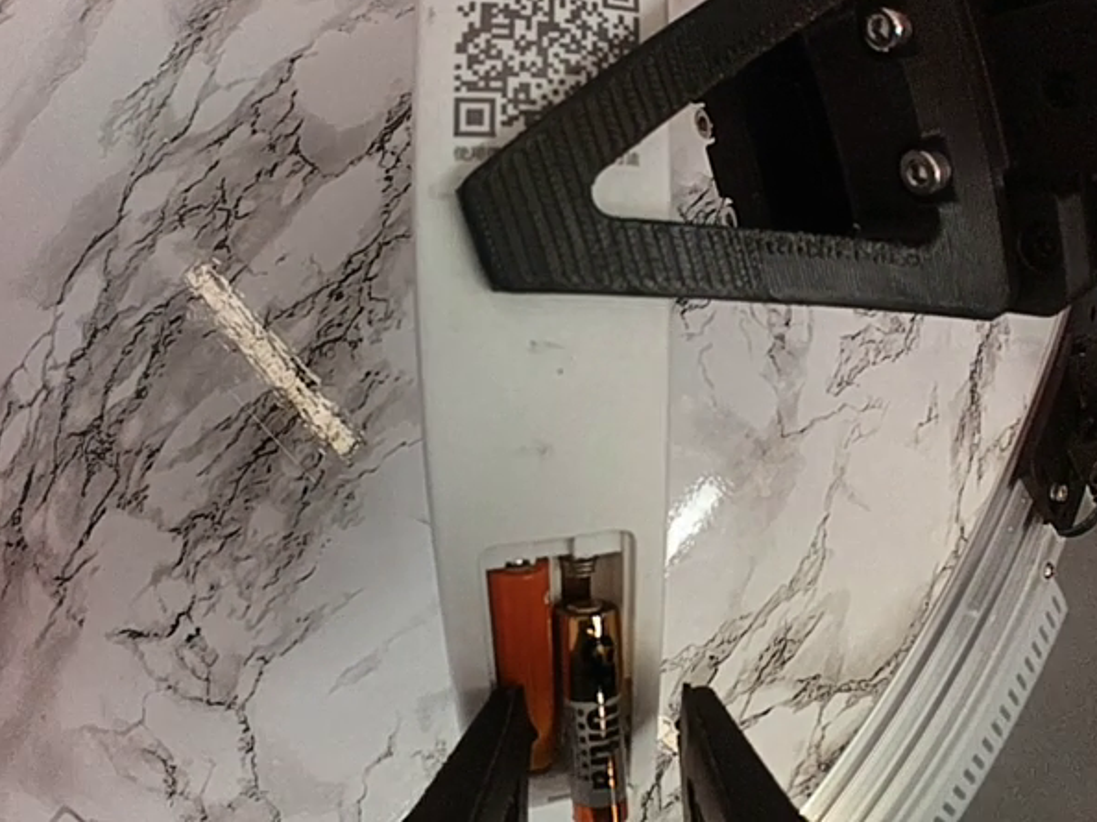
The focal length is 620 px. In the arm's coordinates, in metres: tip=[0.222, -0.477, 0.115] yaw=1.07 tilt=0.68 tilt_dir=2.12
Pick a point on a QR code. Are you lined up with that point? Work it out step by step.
QR code: pixel (542, 28)
Going straight down, the gripper lands at: (600, 713)
Error right in the picture: about -0.018 m
Error up in the picture: about 0.096 m
Picture right, in the arm's axes = (cos(yaw), sin(yaw)) = (cos(1.07), sin(1.07)) = (0.480, 0.877)
Picture up, in the arm's axes = (-sin(yaw), cos(yaw)) = (-0.877, 0.480)
Move = error right * picture right + error up * picture up = -0.018 * (0.480, 0.877) + 0.096 * (-0.877, 0.480) = (-0.093, 0.030) m
New position = tip + move = (0.222, -0.477) + (-0.093, 0.030) = (0.129, -0.447) m
Distance to move = sqrt((-0.093)^2 + 0.030^2) = 0.098 m
Lined up (within 0.02 m)? 0.098 >= 0.02, so no
